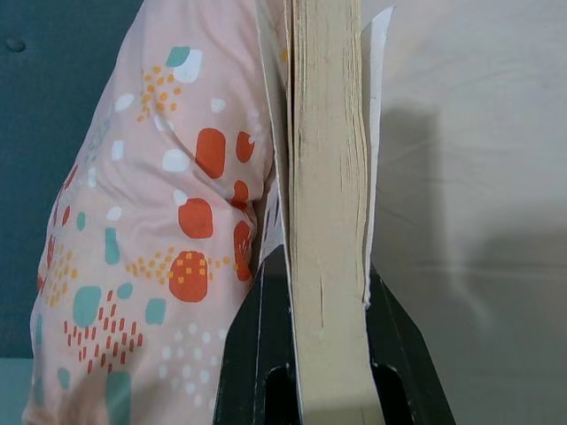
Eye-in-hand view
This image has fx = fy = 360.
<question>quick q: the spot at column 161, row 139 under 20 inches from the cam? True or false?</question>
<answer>true</answer>
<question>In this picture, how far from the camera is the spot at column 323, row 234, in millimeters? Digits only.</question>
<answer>74</answer>
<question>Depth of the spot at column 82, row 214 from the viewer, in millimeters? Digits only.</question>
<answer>309</answer>
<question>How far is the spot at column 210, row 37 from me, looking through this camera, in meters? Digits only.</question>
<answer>0.318</answer>
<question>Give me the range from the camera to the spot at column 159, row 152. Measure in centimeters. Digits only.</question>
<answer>28.1</answer>
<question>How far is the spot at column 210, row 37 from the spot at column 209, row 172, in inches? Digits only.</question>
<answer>5.0</answer>
